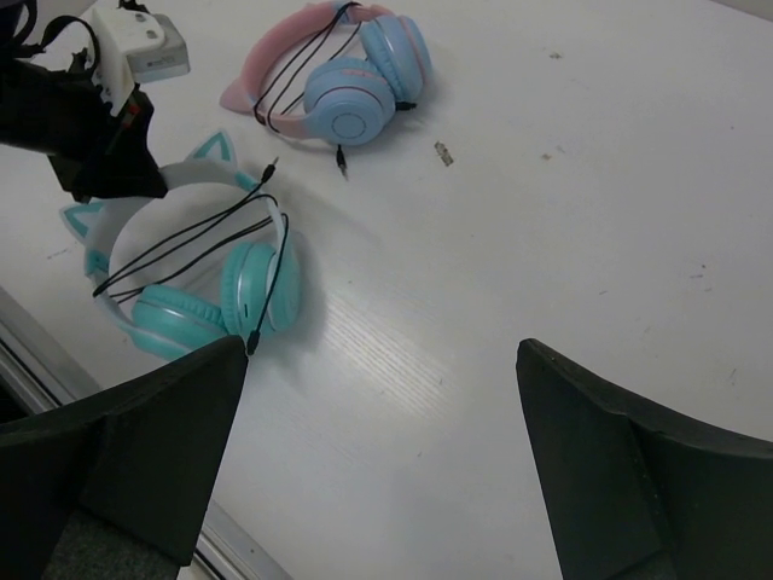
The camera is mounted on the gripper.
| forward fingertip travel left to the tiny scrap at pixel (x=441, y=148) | 340 mm |
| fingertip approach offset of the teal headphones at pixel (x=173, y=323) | 132 mm |
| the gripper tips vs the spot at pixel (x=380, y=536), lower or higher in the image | higher |
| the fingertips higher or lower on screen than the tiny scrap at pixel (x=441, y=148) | lower |
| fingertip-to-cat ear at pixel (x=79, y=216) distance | 398 mm |
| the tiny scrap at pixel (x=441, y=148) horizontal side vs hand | right |
